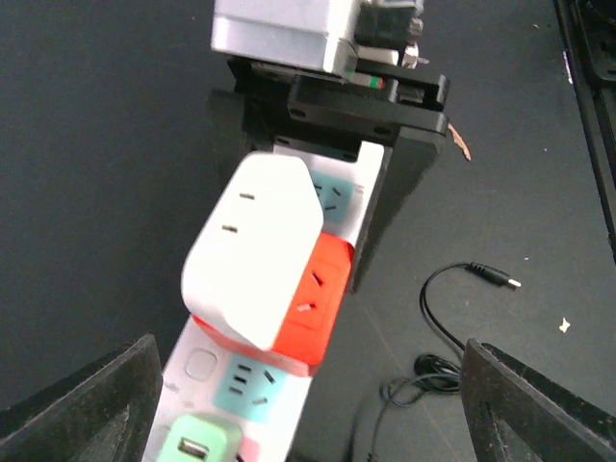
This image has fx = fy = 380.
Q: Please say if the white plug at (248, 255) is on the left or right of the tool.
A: Left.
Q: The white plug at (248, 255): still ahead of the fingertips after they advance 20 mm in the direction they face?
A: Yes.
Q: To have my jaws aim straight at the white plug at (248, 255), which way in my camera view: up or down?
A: Up.
